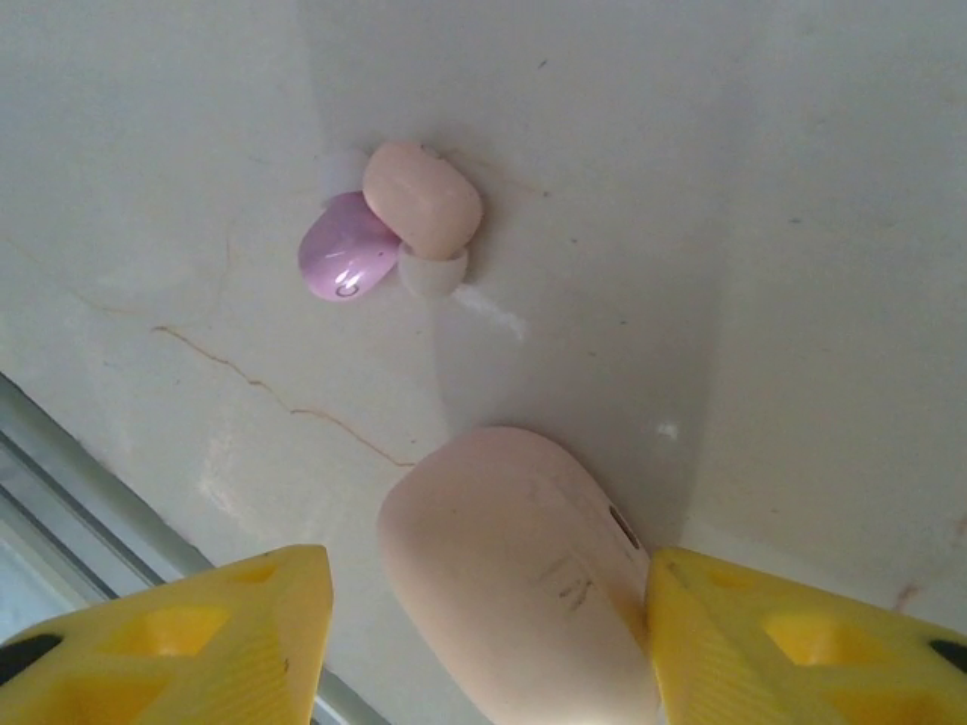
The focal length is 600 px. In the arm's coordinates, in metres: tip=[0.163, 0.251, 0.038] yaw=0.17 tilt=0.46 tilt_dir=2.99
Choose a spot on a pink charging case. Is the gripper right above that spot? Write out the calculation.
Pink charging case: pixel (523, 576)
Going straight down, the gripper lands at: (489, 574)
Error right in the image ≈ 0.006 m
Error up in the image ≈ 0.001 m
Image right, in the arm's axes = (cos(yaw), sin(yaw)) = (cos(0.17), sin(0.17)) = (0.986, 0.169)
Image up, in the arm's axes = (-sin(yaw), cos(yaw)) = (-0.169, 0.986)
Move = error right × image right + error up × image up = 0.006 × (0.986, 0.169) + 0.001 × (-0.169, 0.986) = (0.006, 0.002) m
New position = tip + move = (0.163, 0.251) + (0.006, 0.002) = (0.169, 0.253) m
Length of the move = √(0.006² + 0.002²) = 0.006 m
Lined up (within 0.02 m)? 0.006 < 0.02, so yes
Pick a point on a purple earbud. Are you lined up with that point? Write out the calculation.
Purple earbud: pixel (346, 246)
Going straight down, the gripper lands at: (489, 574)
Error right in the image ≈ -0.034 m
Error up in the image ≈ 0.048 m
Image right, in the arm's axes = (cos(yaw), sin(yaw)) = (cos(0.17), sin(0.17)) = (0.986, 0.169)
Image up, in the arm's axes = (-sin(yaw), cos(yaw)) = (-0.169, 0.986)
Move = error right × image right + error up × image up = -0.034 × (0.986, 0.169) + 0.048 × (-0.169, 0.986) = (-0.042, 0.042) m
New position = tip + move = (0.163, 0.251) + (-0.042, 0.042) = (0.121, 0.293) m
Length of the move = √((-0.042)² + 0.042²) = 0.059 m
Lined up (within 0.02 m)? 0.059 ≥ 0.02, so no
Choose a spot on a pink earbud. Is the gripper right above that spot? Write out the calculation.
Pink earbud: pixel (423, 200)
Going straight down, the gripper lands at: (489, 574)
Error right in the image ≈ -0.019 m
Error up in the image ≈ 0.056 m
Image right, in the arm's axes = (cos(yaw), sin(yaw)) = (cos(0.17), sin(0.17)) = (0.986, 0.169)
Image up, in the arm's axes = (-sin(yaw), cos(yaw)) = (-0.169, 0.986)
Move = error right × image right + error up × image up = -0.019 × (0.986, 0.169) + 0.056 × (-0.169, 0.986) = (-0.028, 0.052) m
New position = tip + move = (0.163, 0.251) + (-0.028, 0.052) = (0.135, 0.303) m
Length of the move = √((-0.028)² + 0.052²) = 0.059 m
Lined up (within 0.02 m)? 0.059 ≥ 0.02, so no
